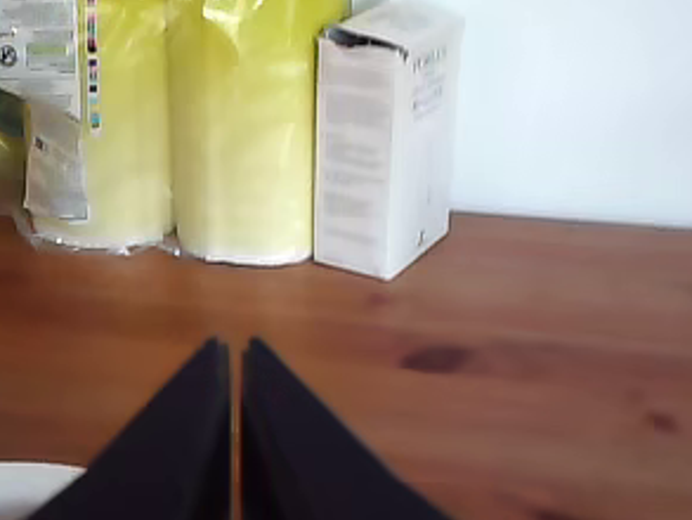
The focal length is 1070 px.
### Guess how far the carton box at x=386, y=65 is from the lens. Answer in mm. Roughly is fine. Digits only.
611

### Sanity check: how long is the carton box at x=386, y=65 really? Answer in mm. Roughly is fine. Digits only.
171

